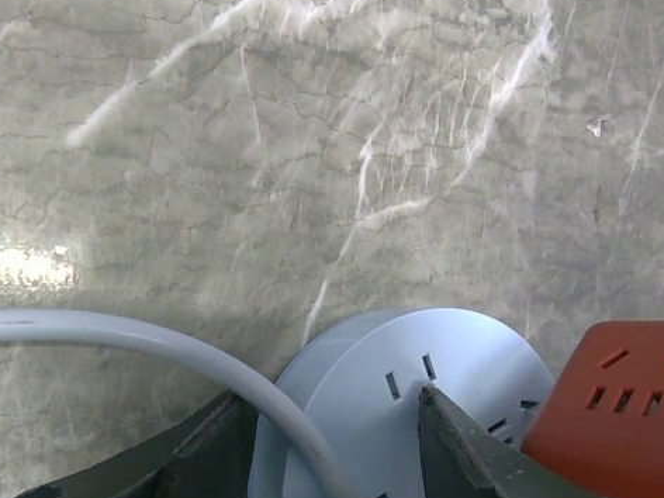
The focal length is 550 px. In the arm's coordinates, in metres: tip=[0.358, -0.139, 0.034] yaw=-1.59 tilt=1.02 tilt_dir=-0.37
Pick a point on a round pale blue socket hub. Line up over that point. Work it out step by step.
Round pale blue socket hub: at (358, 377)
Going straight down, the gripper lands at: (336, 396)
Gap right in the picture: about 0.003 m
Gap up in the picture: about 0.006 m
Picture right, in the arm's axes = (cos(yaw), sin(yaw)) = (cos(-1.59), sin(-1.59)) = (-0.019, -1.000)
Picture up, in the arm's axes = (-sin(yaw), cos(yaw)) = (1.000, -0.019)
Move = gap right * picture right + gap up * picture up = 0.003 * (-0.019, -1.000) + 0.006 * (1.000, -0.019) = (0.006, -0.003) m
Target = tip + move = (0.358, -0.139) + (0.006, -0.003) = (0.364, -0.142) m
Distance to move = sqrt(0.006^2 + (-0.003)^2) = 0.007 m
Lined up before moving (within 0.02 m)? 0.007 < 0.02, so yes
